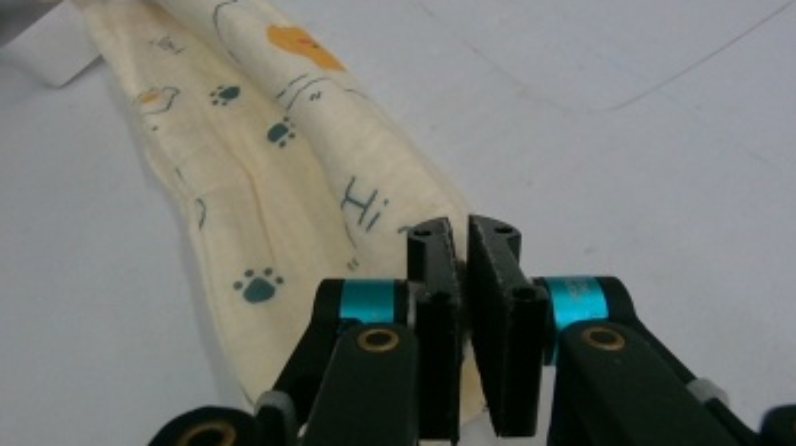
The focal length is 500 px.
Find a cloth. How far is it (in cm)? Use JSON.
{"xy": [298, 179], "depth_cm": 20.5}
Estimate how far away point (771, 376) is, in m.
0.135
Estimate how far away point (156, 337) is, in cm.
17.7
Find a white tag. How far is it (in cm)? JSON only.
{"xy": [51, 51], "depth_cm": 27.4}
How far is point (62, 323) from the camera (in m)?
0.189
